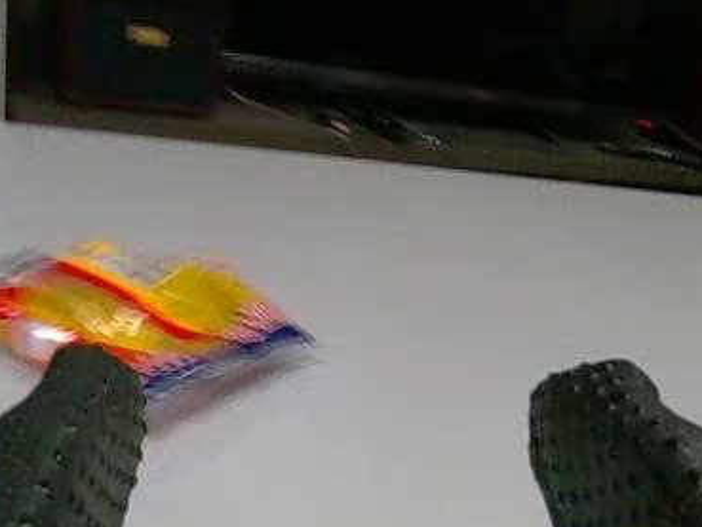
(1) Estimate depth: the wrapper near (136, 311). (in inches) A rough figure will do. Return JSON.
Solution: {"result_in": 12}
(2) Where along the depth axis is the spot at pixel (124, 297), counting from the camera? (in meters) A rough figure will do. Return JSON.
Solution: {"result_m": 0.31}
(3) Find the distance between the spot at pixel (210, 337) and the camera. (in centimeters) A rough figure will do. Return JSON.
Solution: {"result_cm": 29}
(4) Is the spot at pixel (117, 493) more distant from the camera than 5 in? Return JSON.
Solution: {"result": false}
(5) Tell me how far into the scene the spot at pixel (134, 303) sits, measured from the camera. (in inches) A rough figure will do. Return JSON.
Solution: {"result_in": 12}
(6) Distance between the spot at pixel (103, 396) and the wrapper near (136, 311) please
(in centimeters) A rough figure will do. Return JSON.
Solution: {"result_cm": 23}
